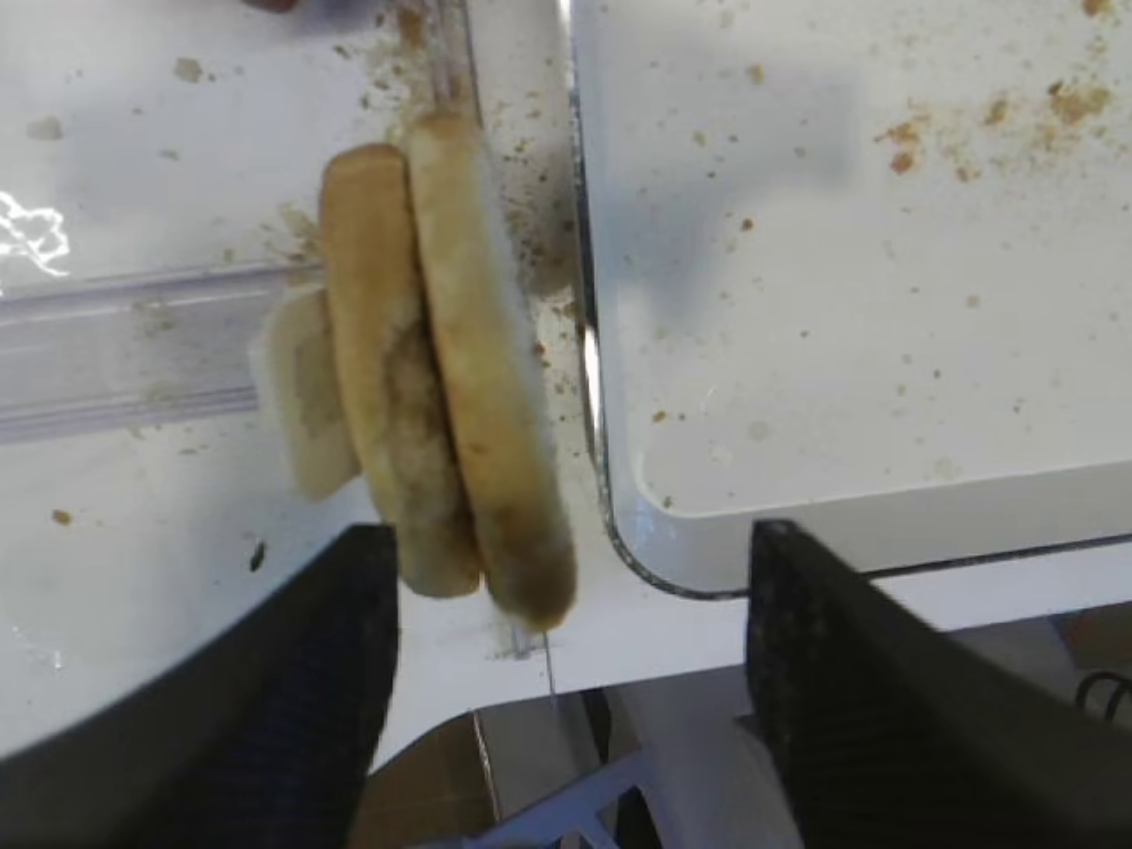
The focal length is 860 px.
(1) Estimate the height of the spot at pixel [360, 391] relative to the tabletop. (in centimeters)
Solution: About 8.3 centimeters
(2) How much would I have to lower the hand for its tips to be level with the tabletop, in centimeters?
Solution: About 10.6 centimeters
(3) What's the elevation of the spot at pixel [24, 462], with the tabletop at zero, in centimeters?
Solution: About 0.0 centimeters
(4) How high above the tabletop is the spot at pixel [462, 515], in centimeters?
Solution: About 8.4 centimeters
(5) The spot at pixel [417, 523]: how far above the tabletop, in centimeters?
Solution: About 8.4 centimeters
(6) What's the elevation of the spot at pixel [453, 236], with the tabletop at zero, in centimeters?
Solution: About 8.1 centimeters
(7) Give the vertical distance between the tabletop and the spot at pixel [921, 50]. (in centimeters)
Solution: About 0.0 centimeters
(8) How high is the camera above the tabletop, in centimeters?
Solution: About 21.2 centimeters
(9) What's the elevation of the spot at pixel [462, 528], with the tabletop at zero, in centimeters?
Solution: About 8.3 centimeters
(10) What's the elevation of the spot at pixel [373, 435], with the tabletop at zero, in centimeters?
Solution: About 8.4 centimeters
